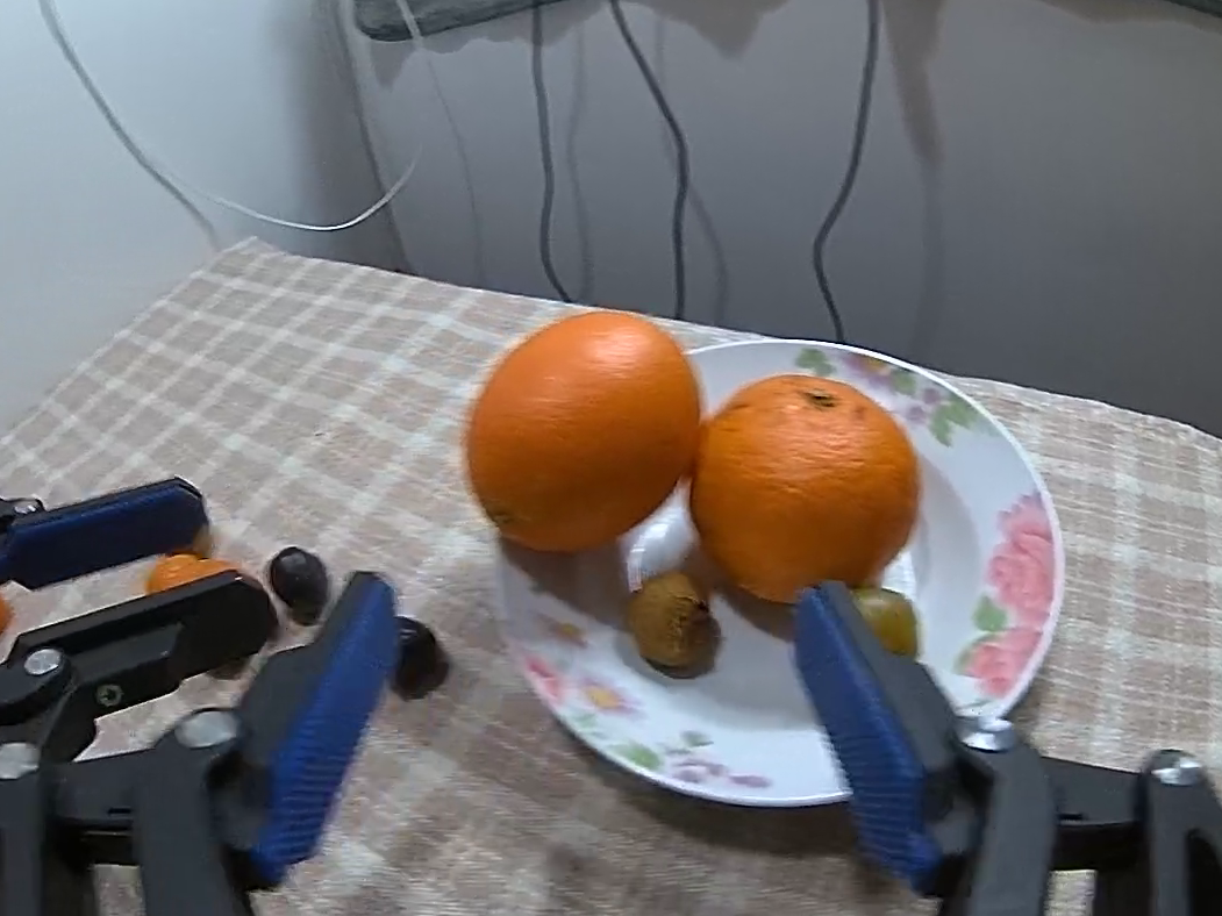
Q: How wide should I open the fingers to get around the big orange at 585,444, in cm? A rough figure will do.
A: 7 centimetres.
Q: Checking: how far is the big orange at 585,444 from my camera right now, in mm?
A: 186 millimetres.
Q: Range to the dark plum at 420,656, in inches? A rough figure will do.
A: 8 inches.
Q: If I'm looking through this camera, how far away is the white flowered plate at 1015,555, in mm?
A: 190 millimetres.
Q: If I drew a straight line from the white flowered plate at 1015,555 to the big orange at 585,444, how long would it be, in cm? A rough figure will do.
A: 14 centimetres.
